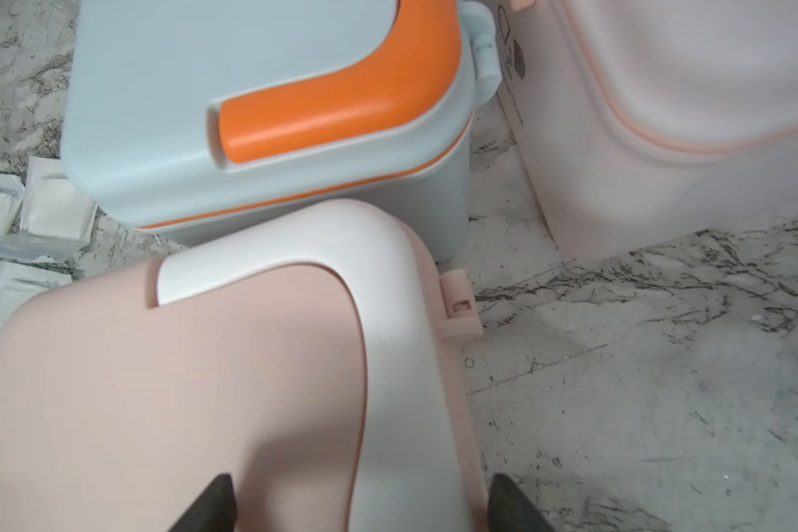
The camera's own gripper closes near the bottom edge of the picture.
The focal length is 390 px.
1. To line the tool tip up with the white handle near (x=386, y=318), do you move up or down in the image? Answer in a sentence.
To point right at the white handle near (x=386, y=318), the image-frame shift for the gripper is up.
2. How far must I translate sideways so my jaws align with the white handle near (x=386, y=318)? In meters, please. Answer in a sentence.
Laterally, the white handle near (x=386, y=318) lies away from the gripper tips by 0.005 m right.
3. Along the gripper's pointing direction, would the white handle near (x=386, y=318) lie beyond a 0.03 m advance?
No.
